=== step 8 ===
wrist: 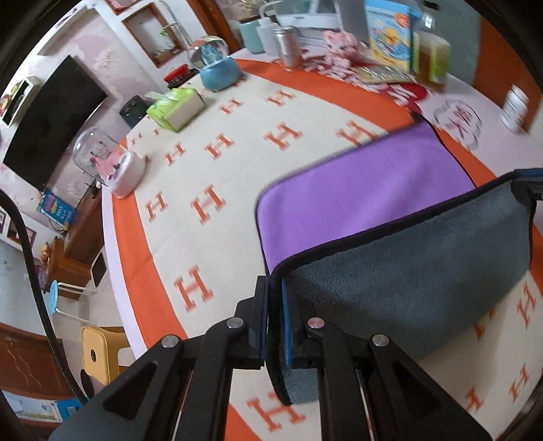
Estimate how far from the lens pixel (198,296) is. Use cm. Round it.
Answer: About 23 centimeters.
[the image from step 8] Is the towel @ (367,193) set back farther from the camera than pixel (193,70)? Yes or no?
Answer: No.
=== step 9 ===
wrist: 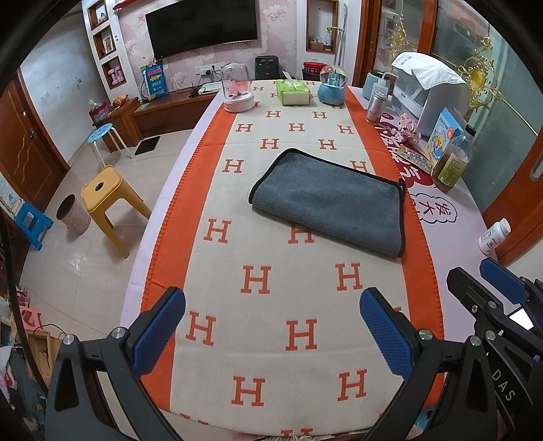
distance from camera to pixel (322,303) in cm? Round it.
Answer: About 30 centimeters.
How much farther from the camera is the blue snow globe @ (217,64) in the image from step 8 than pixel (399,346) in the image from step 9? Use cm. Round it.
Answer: 30 centimeters.
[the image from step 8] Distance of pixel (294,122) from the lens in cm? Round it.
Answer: About 29 centimeters.
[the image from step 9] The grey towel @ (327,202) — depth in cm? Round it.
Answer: About 38 centimeters.
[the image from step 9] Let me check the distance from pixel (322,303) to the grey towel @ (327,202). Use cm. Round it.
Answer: About 18 centimeters.
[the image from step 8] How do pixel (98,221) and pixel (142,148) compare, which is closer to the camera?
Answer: Pixel (142,148).
